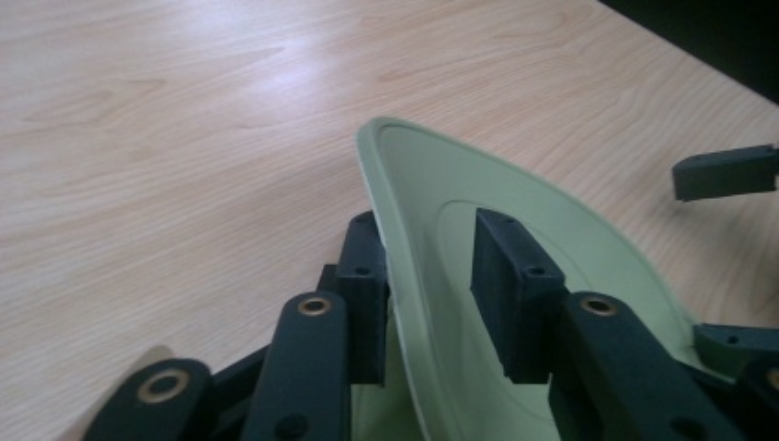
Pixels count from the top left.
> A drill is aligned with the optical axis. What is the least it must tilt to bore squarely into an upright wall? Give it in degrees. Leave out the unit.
53
